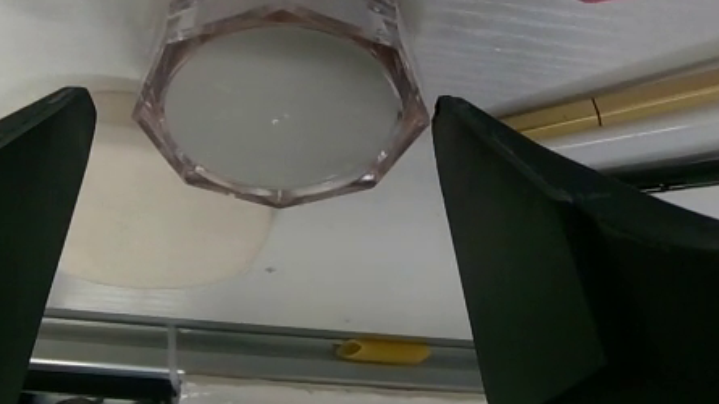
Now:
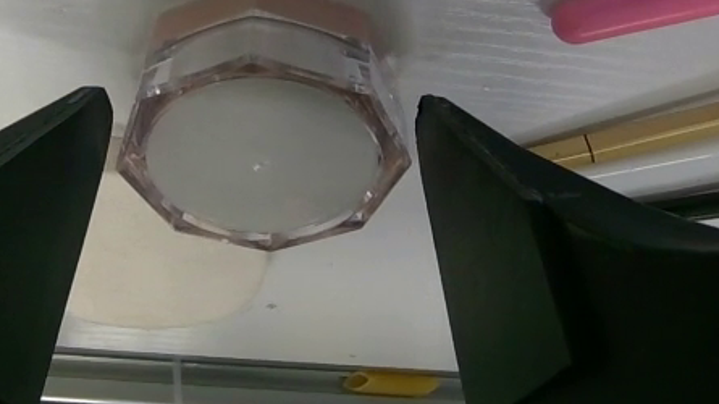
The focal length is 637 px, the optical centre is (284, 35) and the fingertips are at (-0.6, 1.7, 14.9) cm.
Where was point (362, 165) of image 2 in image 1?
[381, 121]
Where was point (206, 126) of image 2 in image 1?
[225, 75]
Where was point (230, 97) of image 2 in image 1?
[254, 46]
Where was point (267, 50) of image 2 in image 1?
out of view
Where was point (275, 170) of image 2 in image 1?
[293, 123]
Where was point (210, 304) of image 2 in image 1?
[212, 264]
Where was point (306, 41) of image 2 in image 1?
out of view
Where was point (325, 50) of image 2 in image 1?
[351, 2]
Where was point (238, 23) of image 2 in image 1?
out of view
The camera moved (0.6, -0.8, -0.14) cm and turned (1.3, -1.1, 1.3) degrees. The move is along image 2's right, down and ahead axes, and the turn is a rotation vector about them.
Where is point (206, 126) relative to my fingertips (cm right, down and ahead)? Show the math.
Match in image 1: (225, 75)
Lens distortion: small
Without the rotation = (225, 75) rotated by (-1.3, 1.1, -1.3) degrees = (238, 91)
Disparity in y = 91 - 126 = -35 px
Pixels from centre = 91 - 35 = 56 px
Depth = (focal length * move down - pixels from centre * move ahead) / disparity = (637 * (-0.8) - 56 * (-0.14)) / (-35) = (-509.6 - (-7.84)) / (-35) = -501.76 / (-35) = 14.3 cm
Right of the camera = (x - centre x) * depth / focal length = (206 - 284) * 14.3 / 637 = -1.8 cm
Down from the camera = (y - centre y) * depth / focal length = (126 - 35) * 14.3 / 637 = 2.0 cm
From the fingertips = (right, down, depth) - fingertips = (-1.8, 2.0, 14.3) - (-0.6, 1.7, 14.9) = (-1.2, 0.3, -0.6) cm
Would the fingertips close on that exact spot? yes
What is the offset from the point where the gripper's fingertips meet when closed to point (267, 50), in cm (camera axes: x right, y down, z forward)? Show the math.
Match in image 1: out of view, so can't triangulate
Depth: about 13.0 cm
Right of the camera = (x - centre x) * depth / focal length = (267 - 284) * 13.0 / 637 = -0.3 cm
Down from the camera = (y - centre y) * depth / focal length = (50 - 35) * 13.0 / 637 = 0.3 cm
From the fingertips = (right, down, depth) - fingertips = (-0.3, 0.3, 13.0) - (-0.6, 1.7, 14.9) = (0.3, -1.4, -1.9) cm
Would the fingertips close on that exact spot? no
